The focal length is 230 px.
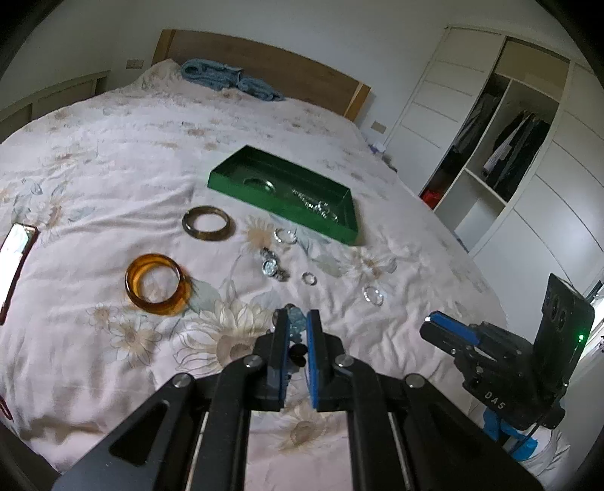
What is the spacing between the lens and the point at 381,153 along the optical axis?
1.92 m

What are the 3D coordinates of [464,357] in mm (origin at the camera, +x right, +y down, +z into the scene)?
(129, 81, 134)

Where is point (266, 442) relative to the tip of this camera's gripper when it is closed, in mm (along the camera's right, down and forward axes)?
(-31, 145, 36)

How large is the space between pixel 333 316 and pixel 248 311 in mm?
116

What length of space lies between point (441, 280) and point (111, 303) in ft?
2.13

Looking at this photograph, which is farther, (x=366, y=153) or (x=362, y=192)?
(x=366, y=153)

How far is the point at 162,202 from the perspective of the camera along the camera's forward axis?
12.57 inches

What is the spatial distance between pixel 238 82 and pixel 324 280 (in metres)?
1.52

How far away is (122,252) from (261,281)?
0.627ft

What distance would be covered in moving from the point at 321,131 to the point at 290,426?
143.8cm

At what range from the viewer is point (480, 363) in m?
0.12

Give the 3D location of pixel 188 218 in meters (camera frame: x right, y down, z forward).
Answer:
(-0.168, -0.055, 0.324)

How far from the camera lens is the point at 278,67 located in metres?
1.39

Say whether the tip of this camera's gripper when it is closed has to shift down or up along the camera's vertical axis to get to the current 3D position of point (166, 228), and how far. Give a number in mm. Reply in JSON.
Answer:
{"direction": "up", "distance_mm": 71}

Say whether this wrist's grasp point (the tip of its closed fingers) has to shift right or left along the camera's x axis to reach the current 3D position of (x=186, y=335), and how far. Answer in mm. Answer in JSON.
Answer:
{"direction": "left", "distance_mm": 114}

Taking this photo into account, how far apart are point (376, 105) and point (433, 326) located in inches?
91.43

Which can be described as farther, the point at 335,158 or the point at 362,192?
the point at 335,158

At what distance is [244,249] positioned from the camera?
327 millimetres

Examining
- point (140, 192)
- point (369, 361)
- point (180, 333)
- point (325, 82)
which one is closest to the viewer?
point (180, 333)

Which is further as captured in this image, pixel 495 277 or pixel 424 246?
pixel 495 277

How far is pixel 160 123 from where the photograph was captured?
21.82 inches

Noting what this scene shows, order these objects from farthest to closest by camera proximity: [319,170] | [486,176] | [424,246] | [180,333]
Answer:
[486,176]
[319,170]
[424,246]
[180,333]

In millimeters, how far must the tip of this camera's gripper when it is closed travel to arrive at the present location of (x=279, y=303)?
157

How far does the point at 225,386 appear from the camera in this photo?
0.06 m

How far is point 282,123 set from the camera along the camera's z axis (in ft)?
3.52

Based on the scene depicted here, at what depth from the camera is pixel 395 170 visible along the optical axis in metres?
2.01

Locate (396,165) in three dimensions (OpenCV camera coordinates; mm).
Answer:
(958, -876, 2022)
